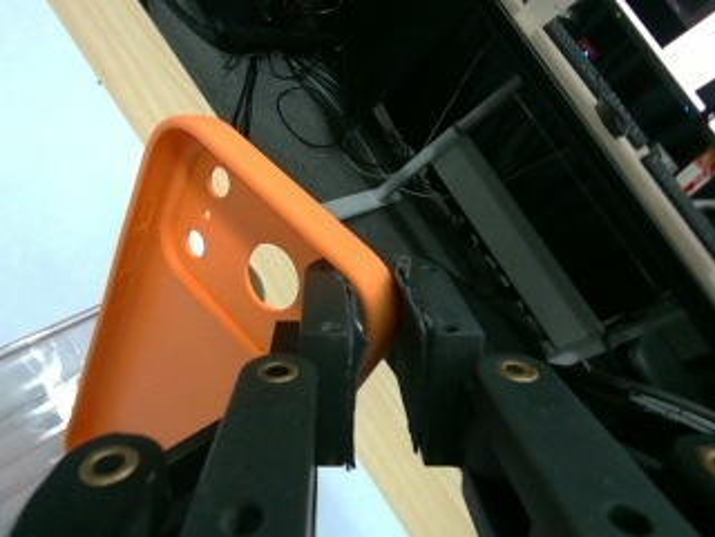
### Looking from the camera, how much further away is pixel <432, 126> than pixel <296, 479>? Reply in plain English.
About 169 cm further away.

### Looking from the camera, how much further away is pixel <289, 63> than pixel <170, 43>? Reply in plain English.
About 38 cm further away.

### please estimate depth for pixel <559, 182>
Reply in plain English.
Somewhere near 161 cm.

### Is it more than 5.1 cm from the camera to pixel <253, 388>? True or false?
true

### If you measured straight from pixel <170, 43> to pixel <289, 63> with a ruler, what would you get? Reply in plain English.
~49 cm

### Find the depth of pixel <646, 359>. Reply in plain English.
The camera is 153 cm from pixel <646, 359>.

